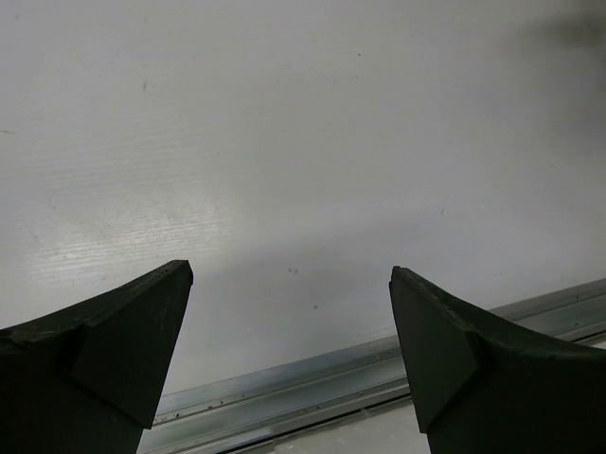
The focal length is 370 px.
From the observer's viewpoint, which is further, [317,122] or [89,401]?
[317,122]

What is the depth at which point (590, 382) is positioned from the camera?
1.89 inches

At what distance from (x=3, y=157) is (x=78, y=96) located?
78 millimetres

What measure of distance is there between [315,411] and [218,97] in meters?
0.306

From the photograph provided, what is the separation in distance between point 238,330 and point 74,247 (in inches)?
6.14

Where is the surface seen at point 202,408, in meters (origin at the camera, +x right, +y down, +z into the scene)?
(-0.090, 0.158, 0.328)

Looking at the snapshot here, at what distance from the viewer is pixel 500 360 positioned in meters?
0.067

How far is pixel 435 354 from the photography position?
0.099m

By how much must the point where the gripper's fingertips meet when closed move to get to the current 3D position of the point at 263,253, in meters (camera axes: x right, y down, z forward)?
(-0.030, 0.005, 0.192)

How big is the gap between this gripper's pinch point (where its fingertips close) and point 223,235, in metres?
0.197

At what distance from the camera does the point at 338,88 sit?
0.363 meters

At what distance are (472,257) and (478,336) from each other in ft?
1.109

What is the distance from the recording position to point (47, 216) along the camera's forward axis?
307 mm

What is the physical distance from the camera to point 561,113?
415 mm

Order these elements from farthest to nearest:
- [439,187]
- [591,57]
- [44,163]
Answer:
[591,57] > [439,187] > [44,163]

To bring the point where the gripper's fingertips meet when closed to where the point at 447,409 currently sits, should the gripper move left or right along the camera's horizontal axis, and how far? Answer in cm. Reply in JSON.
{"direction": "right", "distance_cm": 4.2}

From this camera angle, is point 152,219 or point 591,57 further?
point 591,57

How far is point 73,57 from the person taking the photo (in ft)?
1.037

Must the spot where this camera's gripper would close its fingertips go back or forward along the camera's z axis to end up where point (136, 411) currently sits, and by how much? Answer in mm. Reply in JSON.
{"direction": "back", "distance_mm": 44}

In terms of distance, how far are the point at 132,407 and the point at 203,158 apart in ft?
0.859

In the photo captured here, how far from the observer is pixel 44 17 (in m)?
0.313

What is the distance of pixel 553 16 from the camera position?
41.9 cm

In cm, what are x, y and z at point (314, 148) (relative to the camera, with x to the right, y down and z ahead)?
(1.1, -7.8, 35.5)

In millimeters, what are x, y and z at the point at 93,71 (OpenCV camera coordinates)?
(-182, -138, 319)

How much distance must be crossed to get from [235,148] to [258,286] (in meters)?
0.128

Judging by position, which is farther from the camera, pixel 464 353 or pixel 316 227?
pixel 316 227

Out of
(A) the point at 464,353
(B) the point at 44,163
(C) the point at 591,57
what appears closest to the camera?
(A) the point at 464,353
